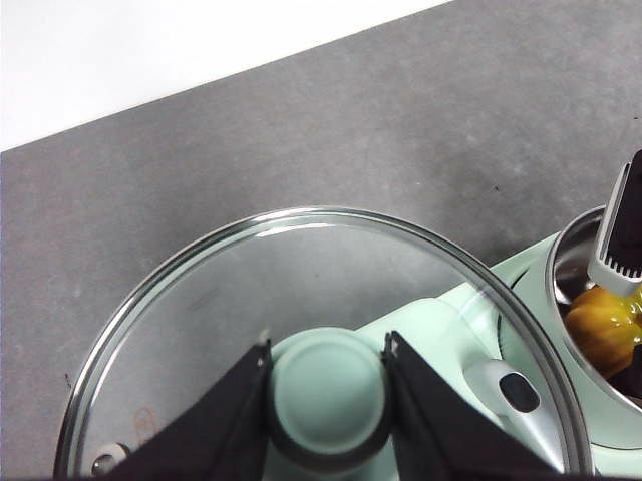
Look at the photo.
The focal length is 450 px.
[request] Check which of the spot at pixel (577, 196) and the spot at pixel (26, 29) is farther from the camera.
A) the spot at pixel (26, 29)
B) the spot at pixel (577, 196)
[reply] B
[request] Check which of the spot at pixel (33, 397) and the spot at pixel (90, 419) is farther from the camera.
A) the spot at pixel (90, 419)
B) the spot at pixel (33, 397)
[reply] B
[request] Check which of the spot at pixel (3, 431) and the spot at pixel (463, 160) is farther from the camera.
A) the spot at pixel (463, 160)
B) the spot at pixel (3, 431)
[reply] A
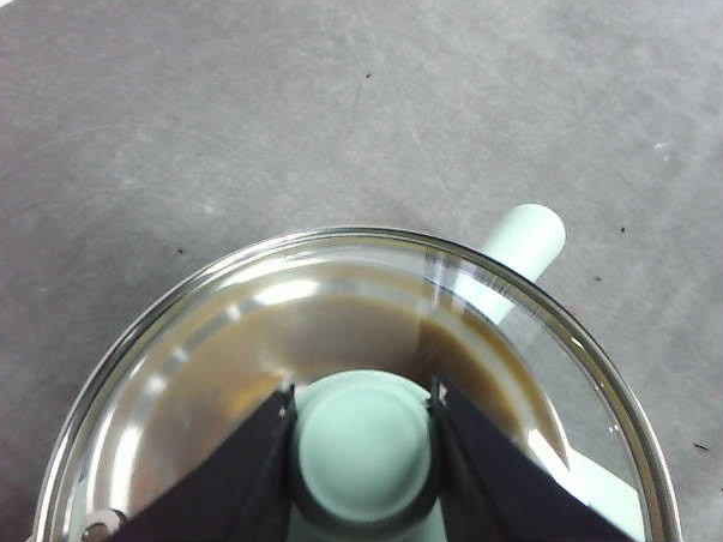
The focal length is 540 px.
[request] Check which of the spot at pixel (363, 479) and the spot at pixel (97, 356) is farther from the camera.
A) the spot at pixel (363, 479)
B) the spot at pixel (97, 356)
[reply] B
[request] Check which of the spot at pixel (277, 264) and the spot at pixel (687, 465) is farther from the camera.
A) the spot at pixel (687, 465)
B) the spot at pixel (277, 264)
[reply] A
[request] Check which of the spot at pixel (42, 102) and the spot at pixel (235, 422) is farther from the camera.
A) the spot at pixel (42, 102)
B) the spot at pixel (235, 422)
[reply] A
